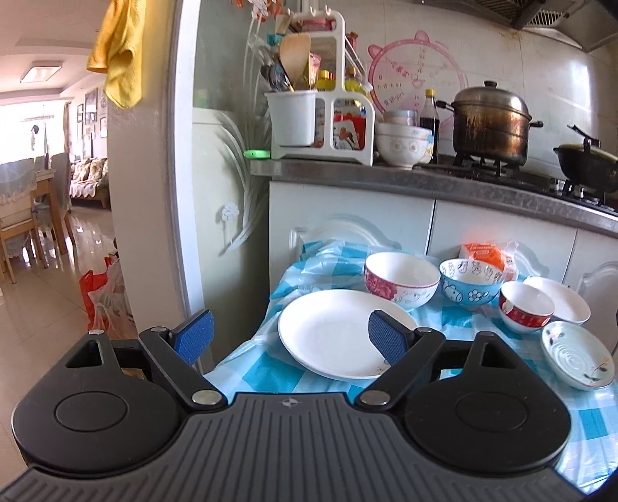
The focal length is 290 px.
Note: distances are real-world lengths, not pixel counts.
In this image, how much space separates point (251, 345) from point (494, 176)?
707mm

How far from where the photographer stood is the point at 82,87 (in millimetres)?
3161

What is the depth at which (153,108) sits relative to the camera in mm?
449

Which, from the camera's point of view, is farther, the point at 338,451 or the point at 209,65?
the point at 209,65

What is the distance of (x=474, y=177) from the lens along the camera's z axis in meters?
0.515

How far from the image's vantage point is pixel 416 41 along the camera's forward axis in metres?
0.829

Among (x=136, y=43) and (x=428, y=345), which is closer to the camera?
(x=428, y=345)

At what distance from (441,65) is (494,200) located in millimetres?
698

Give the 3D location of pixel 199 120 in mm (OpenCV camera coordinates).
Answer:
(-199, -260, 543)

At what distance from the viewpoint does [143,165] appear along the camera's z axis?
1.642 ft

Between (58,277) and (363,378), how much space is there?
7.623 ft

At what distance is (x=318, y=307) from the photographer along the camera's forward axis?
0.392m

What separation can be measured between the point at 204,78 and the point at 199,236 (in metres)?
0.354

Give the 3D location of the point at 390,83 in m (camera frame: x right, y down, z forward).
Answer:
(0.369, -0.610, 0.930)

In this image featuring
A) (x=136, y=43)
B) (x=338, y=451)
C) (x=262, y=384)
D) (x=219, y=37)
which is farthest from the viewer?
(x=219, y=37)

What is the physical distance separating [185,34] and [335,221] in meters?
0.517

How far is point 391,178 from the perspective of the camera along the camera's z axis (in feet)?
1.838

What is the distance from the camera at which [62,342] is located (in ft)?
3.401

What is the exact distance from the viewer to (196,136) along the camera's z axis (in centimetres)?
55.0

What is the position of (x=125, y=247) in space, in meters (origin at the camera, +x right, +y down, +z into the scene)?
(-0.401, 0.009, 0.604)

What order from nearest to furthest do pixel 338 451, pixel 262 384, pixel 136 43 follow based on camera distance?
1. pixel 338 451
2. pixel 262 384
3. pixel 136 43

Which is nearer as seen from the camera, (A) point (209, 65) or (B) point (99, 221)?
(A) point (209, 65)

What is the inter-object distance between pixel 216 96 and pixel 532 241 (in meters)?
0.799
